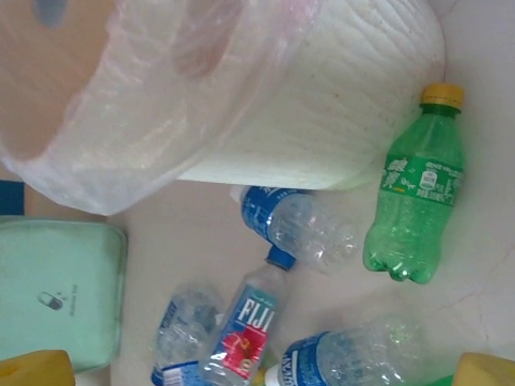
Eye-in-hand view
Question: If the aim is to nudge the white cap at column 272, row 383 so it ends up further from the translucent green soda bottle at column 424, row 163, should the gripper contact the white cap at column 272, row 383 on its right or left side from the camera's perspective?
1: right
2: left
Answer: 1: right

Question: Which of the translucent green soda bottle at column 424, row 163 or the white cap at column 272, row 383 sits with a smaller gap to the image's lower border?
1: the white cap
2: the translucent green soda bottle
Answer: 1: the white cap

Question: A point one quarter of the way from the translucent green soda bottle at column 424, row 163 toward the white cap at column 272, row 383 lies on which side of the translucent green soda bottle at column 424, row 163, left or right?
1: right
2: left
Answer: 2: left

